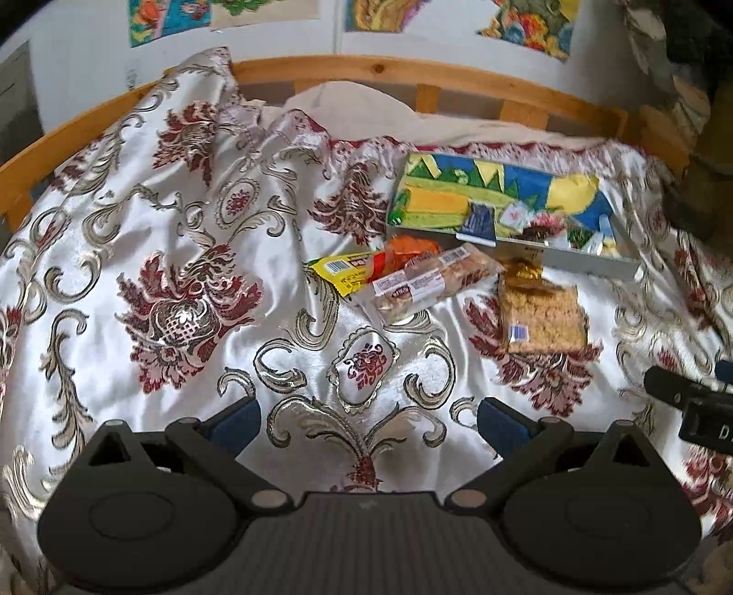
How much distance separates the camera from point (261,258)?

It's about 331 millimetres away.

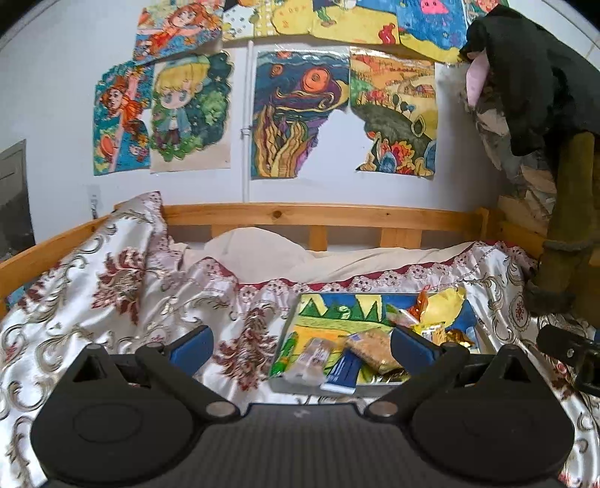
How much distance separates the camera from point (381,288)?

It's about 594 millimetres away.

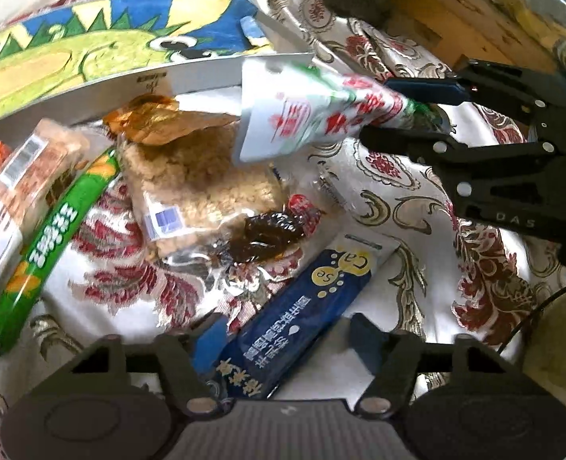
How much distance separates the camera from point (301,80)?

It's about 110 millimetres away.

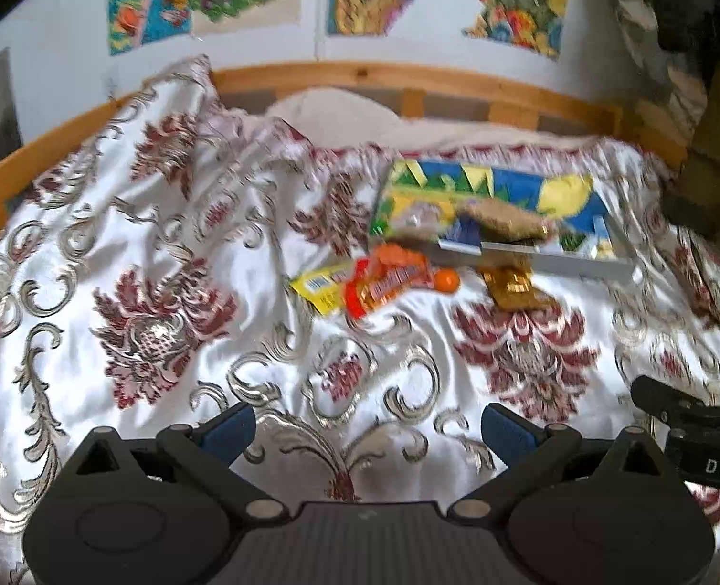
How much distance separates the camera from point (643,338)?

It's about 308 millimetres away.

